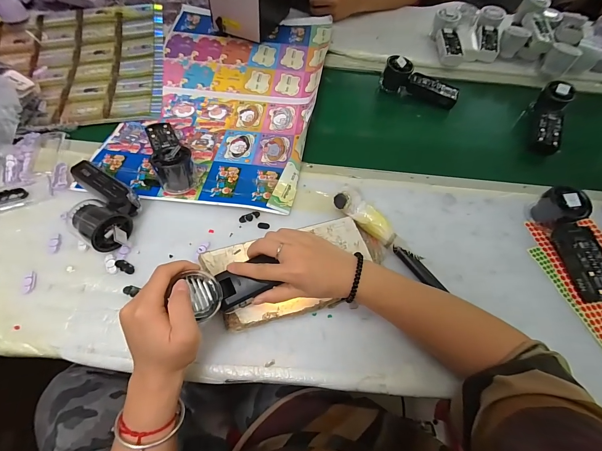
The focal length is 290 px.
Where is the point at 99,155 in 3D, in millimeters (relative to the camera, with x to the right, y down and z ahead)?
(-345, -119, 489)

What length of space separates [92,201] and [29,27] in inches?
25.96

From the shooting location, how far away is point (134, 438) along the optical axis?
0.261 meters

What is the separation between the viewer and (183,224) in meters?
0.428

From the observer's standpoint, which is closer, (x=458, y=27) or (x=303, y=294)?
(x=303, y=294)

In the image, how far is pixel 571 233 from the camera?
41.5 centimetres

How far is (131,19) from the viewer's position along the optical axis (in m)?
0.706

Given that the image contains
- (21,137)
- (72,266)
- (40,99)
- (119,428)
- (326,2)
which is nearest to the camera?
(119,428)

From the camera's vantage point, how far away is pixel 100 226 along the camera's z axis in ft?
1.195

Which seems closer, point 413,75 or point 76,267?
point 76,267

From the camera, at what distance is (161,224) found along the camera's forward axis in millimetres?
425

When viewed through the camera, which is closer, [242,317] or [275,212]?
[242,317]

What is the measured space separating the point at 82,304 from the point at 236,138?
35.3 centimetres

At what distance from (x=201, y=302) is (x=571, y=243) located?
1.654 feet

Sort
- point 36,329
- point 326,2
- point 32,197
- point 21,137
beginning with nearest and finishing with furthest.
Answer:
point 36,329, point 32,197, point 21,137, point 326,2

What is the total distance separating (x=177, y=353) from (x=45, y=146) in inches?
19.10

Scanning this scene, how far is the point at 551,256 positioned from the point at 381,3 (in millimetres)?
798

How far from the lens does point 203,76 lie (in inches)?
25.04

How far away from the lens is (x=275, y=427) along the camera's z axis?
1.521 feet

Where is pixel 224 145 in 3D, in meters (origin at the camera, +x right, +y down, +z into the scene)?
(-0.141, -0.147, 0.524)

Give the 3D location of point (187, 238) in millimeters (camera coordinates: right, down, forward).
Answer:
(-167, 19, 418)

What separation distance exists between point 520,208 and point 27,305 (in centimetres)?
72.7

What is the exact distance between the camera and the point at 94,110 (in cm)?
56.6
